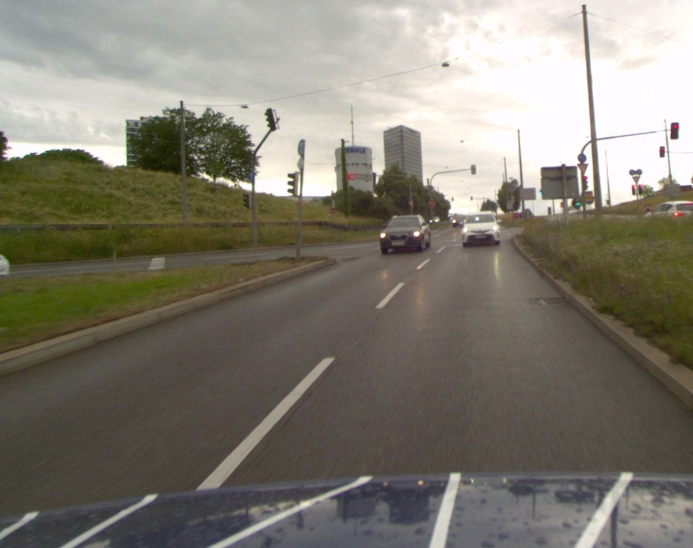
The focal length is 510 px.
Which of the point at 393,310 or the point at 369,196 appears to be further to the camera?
the point at 369,196

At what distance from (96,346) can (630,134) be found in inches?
1152

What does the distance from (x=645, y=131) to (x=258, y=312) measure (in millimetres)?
27327

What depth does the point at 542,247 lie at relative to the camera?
14.9 meters

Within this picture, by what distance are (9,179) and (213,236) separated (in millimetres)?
26669

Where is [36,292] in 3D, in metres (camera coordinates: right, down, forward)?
(-6.41, 0.30, 12.79)

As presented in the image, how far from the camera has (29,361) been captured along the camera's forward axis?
6874mm

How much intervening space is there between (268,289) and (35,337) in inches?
212

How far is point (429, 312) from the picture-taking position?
8.68 m

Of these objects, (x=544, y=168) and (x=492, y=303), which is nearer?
(x=492, y=303)

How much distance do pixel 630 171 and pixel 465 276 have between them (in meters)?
33.4

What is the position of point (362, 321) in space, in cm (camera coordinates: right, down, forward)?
(34, 75, 840)

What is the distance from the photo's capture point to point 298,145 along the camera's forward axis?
18514 millimetres

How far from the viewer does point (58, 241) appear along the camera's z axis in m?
25.8

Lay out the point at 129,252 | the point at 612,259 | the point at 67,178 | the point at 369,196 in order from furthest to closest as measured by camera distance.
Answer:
the point at 369,196 → the point at 67,178 → the point at 129,252 → the point at 612,259

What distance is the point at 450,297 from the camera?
33.0ft

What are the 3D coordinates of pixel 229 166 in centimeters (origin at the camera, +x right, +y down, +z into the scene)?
(-1390, -1373, 6757)

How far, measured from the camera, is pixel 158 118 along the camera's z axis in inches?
2570

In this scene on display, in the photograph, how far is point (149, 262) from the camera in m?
24.4

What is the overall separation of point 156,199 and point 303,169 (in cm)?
3634

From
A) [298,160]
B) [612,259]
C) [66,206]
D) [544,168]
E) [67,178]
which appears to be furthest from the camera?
[67,178]

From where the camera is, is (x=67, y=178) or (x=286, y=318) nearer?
(x=286, y=318)

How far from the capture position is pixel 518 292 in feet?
32.9
